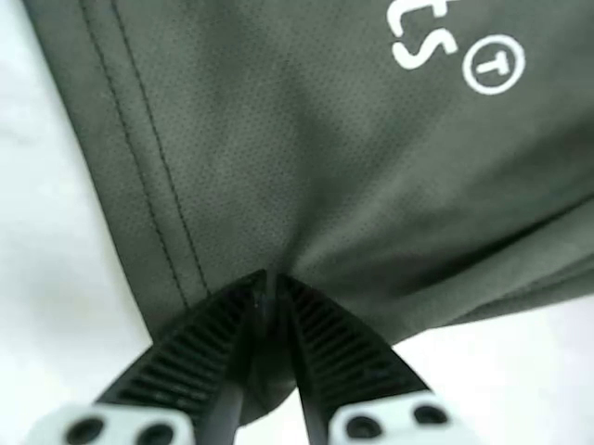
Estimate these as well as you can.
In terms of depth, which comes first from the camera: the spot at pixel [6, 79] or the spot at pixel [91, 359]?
The closer one is the spot at pixel [6, 79].
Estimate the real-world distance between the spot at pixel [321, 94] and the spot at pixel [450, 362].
Around 8.8cm, point to point.
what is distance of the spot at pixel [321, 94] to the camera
10.0cm or so.
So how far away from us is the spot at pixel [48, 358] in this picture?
The spot at pixel [48, 358] sits about 12.7cm away.
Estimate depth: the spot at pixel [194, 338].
About 9.5cm from the camera.
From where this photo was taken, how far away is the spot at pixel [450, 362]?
It's 12.8cm away.
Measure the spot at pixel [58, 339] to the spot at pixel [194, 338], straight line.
approx 5.7cm
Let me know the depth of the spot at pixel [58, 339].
The depth is 12.5cm.
